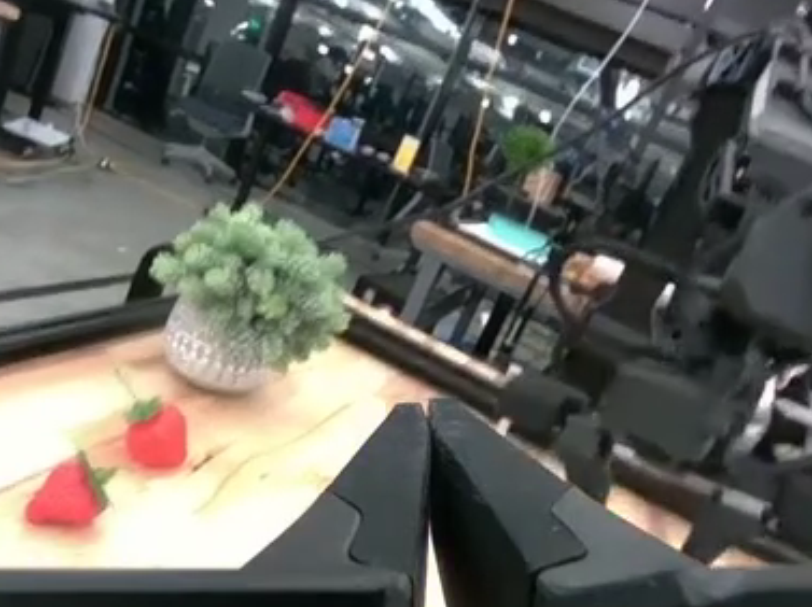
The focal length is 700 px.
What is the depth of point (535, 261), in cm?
227.6
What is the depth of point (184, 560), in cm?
36.1
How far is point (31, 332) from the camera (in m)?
0.49
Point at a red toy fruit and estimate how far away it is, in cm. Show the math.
Pixel: (72, 500)
Edges: (45, 478), (97, 516)
Apparent size = √((97 - 45)² + (516 - 478)²) = 64 px
Real size ≈ 3.2 cm
Distance = focal length × real size / apparent size = 700 × 3.2 / 64 = 35.0 cm
